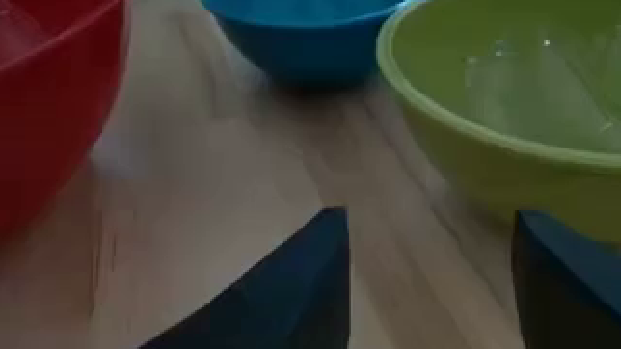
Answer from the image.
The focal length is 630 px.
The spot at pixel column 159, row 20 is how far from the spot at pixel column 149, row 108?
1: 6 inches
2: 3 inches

1

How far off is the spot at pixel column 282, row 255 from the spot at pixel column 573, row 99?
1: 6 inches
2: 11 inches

2

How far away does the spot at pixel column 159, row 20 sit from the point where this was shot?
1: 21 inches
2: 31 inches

1

